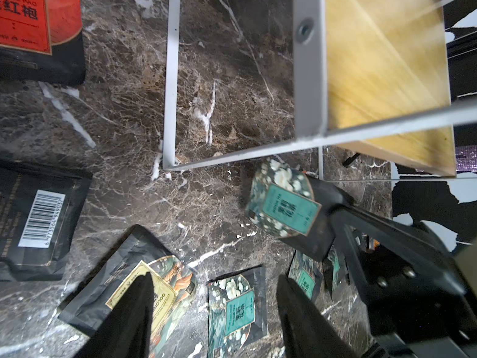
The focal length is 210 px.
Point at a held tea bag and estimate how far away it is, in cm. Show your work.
Location: (282, 199)
Edge pixels: (279, 239), (309, 177)
Span in pixels = sqrt((309 - 279)^2 + (239 - 177)^2) = 69 px
True span ≈ 6.9 cm
Depth = focal length * true span / span in pixels = 210 * 6.9 / 69 = 21.0 cm
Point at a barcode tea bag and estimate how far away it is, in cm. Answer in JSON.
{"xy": [4, 214], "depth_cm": 13.2}
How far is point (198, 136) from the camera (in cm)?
22.6
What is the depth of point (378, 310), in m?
0.156
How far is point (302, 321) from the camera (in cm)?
7.2
